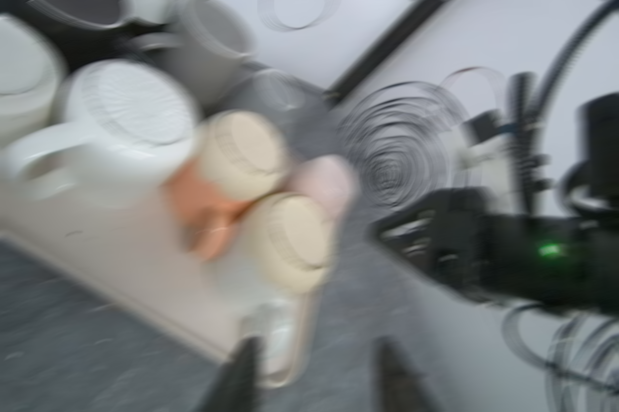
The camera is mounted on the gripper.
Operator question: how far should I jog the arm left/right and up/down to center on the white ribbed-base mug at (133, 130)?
I'd say 13 cm to the left and 1 cm up.
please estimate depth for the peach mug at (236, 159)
Depth: 27 cm.
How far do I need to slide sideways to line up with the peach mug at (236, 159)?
Roughly 7 cm to the left for the peach mug at (236, 159).
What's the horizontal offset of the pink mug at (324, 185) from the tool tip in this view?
Approximately 1 cm to the right.
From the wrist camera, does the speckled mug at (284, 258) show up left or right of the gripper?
Left.
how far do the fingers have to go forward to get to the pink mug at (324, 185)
That'd be 22 cm.
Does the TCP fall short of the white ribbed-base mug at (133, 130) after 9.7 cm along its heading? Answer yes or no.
Yes
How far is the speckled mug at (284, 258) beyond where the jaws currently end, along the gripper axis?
About 13 cm, forward only.
